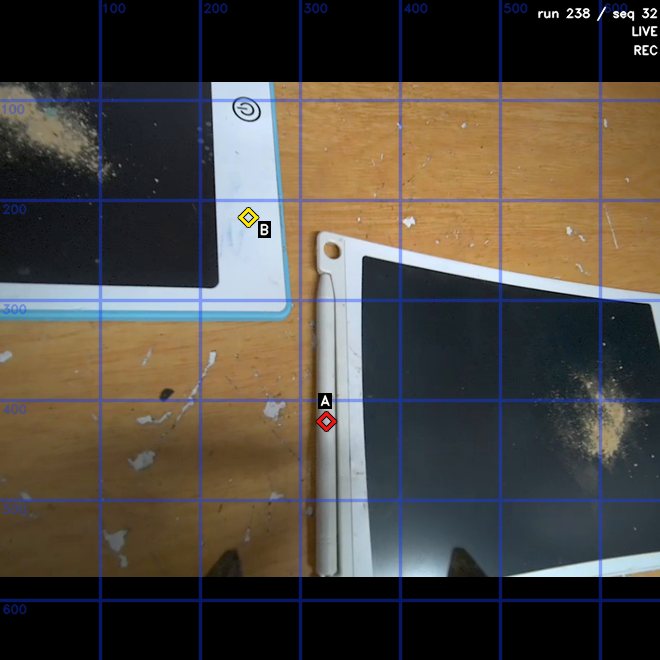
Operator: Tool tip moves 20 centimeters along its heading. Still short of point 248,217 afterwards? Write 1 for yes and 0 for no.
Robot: 0
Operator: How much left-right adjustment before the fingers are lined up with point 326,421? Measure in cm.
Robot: 0.4 centimeters left
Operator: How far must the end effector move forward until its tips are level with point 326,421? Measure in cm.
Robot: 5.8 centimeters
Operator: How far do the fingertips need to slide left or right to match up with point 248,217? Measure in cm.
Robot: 3.8 centimeters left
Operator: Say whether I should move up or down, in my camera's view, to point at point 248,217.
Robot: up
